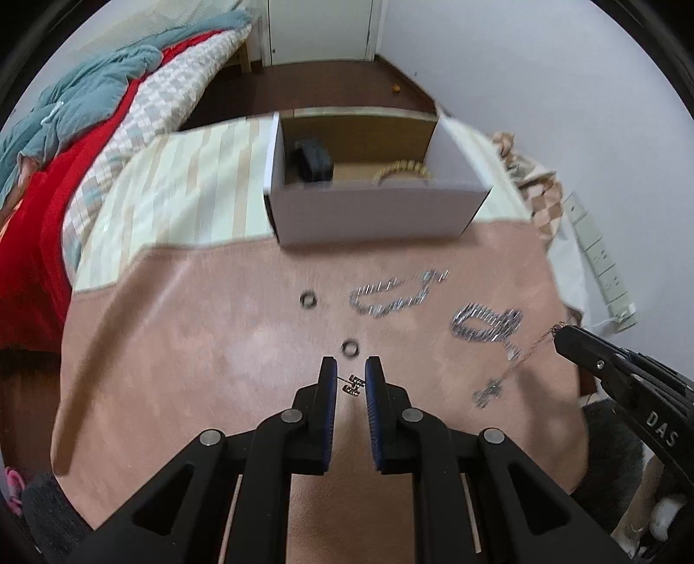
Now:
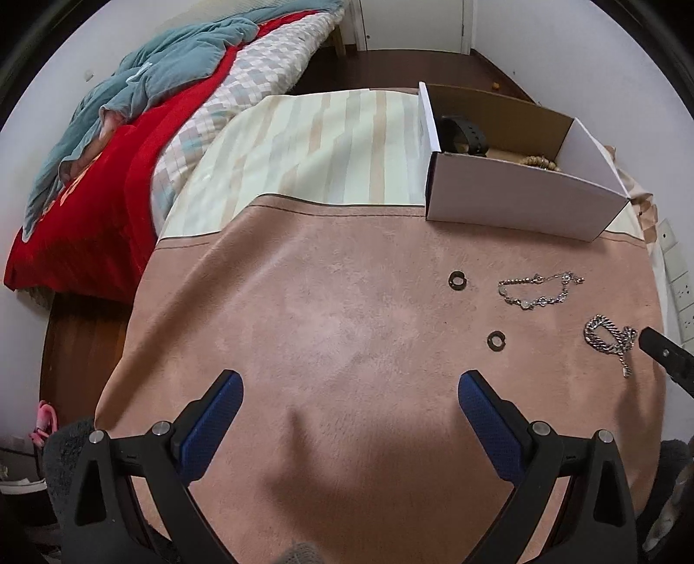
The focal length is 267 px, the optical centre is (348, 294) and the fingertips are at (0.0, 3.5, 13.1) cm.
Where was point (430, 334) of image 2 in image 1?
[289, 351]
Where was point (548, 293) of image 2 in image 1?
[405, 295]
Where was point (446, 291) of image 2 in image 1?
[300, 310]
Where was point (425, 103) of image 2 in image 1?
[271, 140]
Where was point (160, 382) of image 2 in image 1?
[92, 424]
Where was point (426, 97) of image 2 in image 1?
[274, 133]
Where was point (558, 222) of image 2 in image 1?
[413, 226]
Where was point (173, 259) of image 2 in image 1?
[84, 311]
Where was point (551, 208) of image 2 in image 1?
[400, 216]
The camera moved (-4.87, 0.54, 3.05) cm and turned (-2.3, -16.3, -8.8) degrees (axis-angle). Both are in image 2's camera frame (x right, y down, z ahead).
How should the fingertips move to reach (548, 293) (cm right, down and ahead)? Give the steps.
In image 1: (405, 295)
Lens distortion: too large to triangulate
Depth ≈ 16.6 cm
Right of the camera ≈ 15.7 cm
Down from the camera ≈ -0.1 cm
Offset = (right, down, depth) - fingertips = (15.7, -0.1, 16.6) - (0.0, 3.5, 13.1) = (15.7, -3.6, 3.5) cm
If I closed now, would that point be between the fingertips? no
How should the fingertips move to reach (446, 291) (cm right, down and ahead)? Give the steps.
In image 1: (300, 310)
Lens distortion: too large to triangulate
Depth ≈ 17.9 cm
Right of the camera ≈ 6.9 cm
Down from the camera ≈ -0.2 cm
Offset = (right, down, depth) - fingertips = (6.9, -0.2, 17.9) - (0.0, 3.5, 13.1) = (6.9, -3.7, 4.8) cm
If I closed now, would that point be between the fingertips? no
